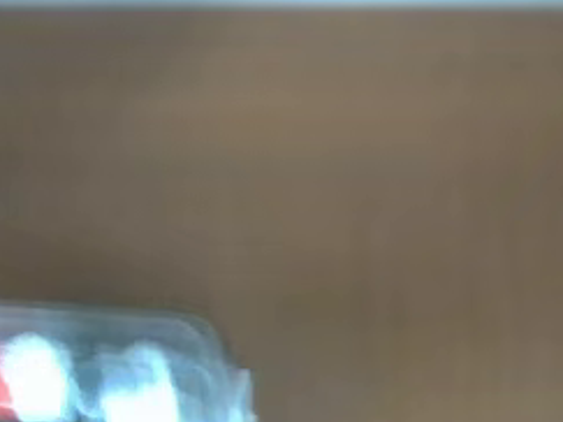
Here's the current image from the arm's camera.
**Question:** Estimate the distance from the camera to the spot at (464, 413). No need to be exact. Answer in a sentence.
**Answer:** I'd estimate 475 mm.

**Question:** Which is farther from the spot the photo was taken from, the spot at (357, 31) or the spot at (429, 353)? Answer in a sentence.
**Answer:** The spot at (357, 31) is further.

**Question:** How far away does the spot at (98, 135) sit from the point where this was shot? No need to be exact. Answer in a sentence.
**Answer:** I'd estimate 616 mm.

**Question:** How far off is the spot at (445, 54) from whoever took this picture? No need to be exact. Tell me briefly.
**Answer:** Maybe 568 mm.

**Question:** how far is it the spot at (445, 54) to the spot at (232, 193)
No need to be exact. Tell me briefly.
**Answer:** 194 mm

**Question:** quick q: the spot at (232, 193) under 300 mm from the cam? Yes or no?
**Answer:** No.

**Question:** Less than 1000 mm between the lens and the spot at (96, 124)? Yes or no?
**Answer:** Yes.

